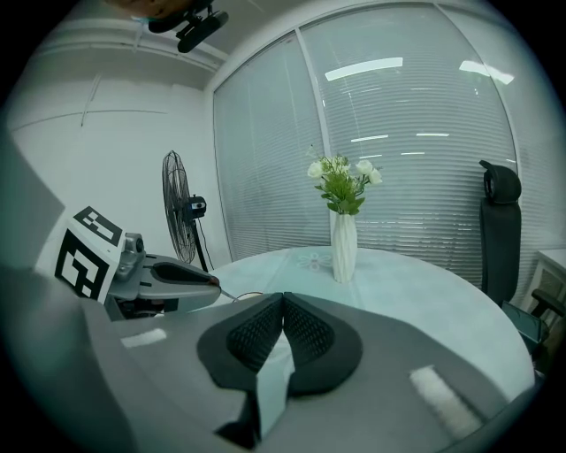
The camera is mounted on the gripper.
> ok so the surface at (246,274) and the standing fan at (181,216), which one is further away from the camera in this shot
The standing fan at (181,216), by depth.
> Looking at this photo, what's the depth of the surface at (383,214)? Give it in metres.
About 0.552 m from the camera.
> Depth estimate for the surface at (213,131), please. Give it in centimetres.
Somewhere near 114.4 cm.
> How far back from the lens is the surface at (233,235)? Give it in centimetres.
130.9 cm.
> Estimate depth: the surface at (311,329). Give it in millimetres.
It's roughly 65 mm from the lens.
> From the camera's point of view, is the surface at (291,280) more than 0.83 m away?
No.
